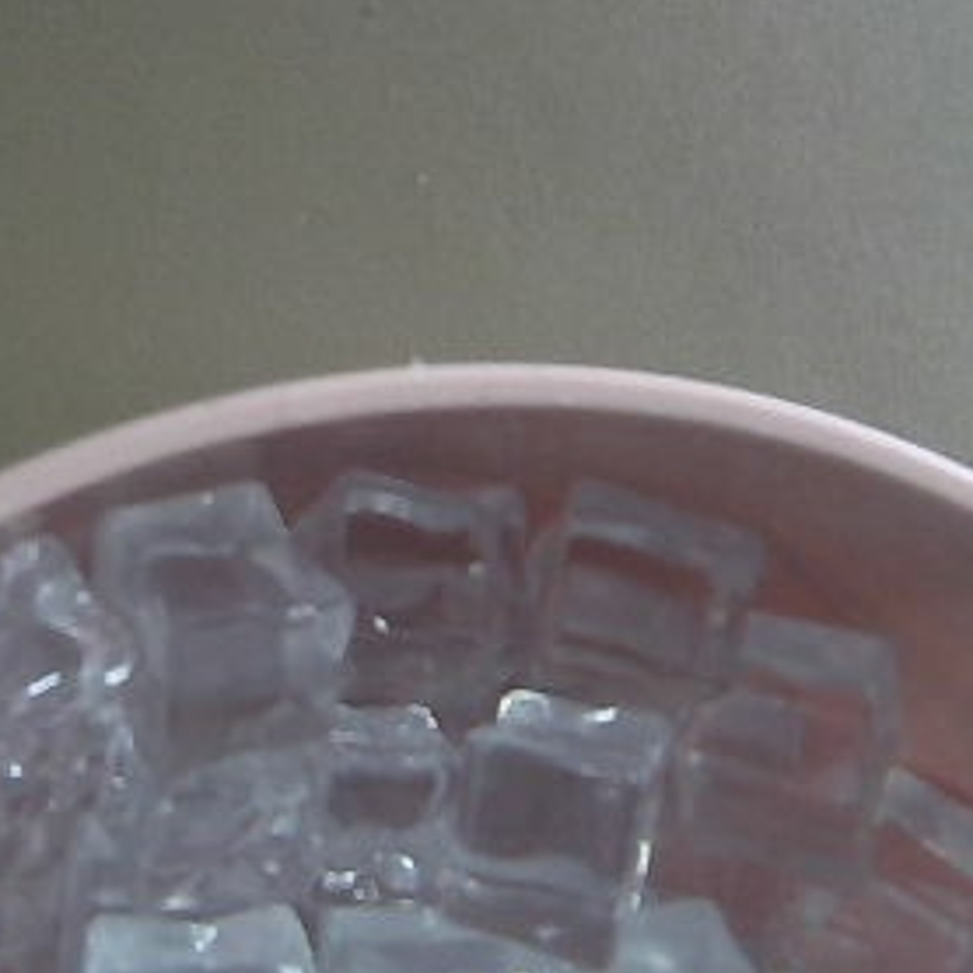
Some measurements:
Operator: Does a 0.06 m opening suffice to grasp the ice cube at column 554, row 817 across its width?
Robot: yes
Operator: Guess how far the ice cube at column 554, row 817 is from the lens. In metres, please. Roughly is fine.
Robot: 0.19
